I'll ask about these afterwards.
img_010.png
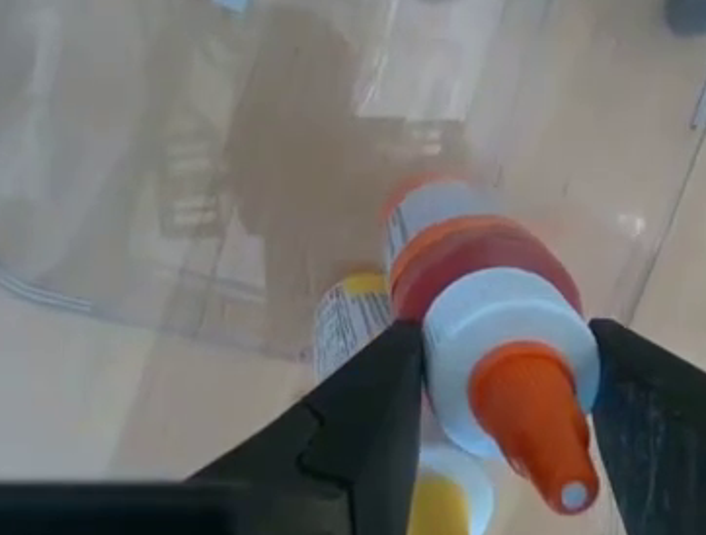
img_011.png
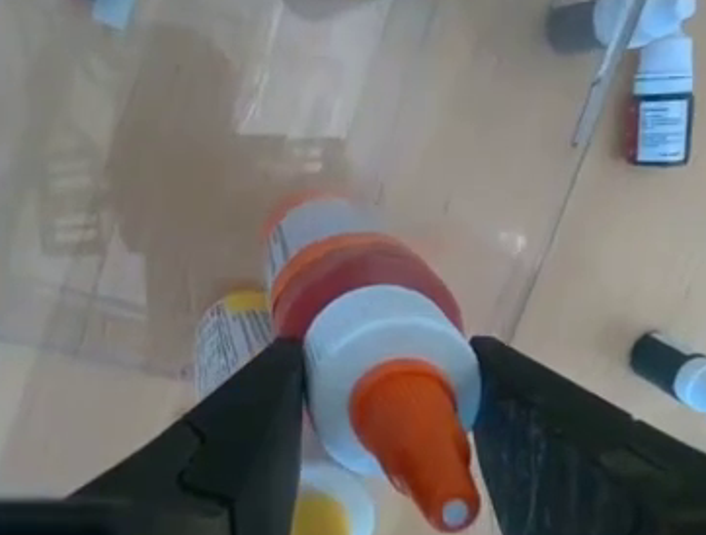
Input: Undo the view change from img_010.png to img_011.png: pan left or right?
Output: Left
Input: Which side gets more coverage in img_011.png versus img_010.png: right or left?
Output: Right
